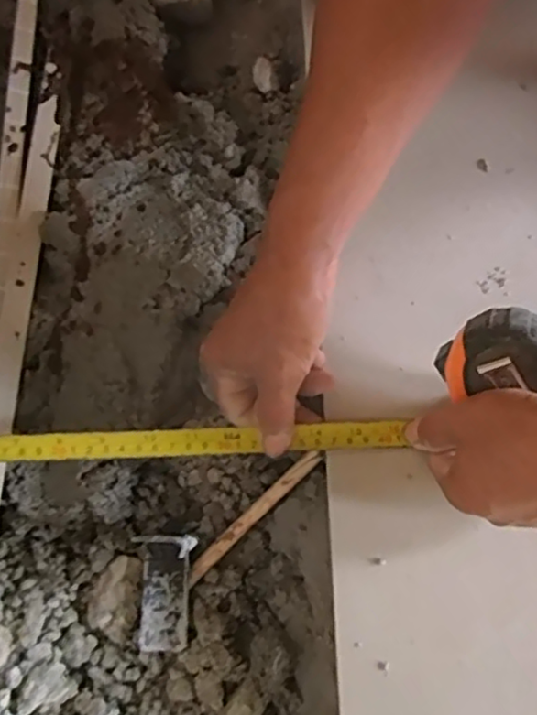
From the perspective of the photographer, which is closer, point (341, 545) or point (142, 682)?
point (341, 545)

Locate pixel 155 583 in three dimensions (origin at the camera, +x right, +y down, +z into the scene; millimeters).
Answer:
(-73, 149, 437)

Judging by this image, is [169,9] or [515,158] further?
[169,9]

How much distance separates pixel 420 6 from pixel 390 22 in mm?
15

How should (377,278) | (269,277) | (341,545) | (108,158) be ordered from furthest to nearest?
(108,158)
(377,278)
(341,545)
(269,277)

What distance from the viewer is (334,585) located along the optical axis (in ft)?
1.253

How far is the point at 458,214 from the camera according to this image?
1.422 ft

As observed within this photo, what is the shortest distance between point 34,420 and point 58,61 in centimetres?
27.2

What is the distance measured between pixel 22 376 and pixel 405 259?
0.898ft

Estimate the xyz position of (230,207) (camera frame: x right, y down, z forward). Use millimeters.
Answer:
(-26, -108, 458)

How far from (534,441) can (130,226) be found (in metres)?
0.314

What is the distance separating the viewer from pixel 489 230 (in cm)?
42.9

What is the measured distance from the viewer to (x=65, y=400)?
45.3 centimetres

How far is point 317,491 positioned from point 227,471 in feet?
0.253

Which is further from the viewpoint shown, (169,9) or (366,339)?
(169,9)

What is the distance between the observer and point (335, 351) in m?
0.413

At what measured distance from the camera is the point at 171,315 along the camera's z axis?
1.460 ft

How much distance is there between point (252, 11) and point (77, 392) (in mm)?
341

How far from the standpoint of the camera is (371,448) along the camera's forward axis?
15.63 inches

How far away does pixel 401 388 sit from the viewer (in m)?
0.406

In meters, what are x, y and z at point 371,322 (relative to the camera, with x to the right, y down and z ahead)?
(0.069, -0.024, 0.418)

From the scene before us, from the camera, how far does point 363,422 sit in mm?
401

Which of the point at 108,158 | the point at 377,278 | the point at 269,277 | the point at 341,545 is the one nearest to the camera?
the point at 269,277
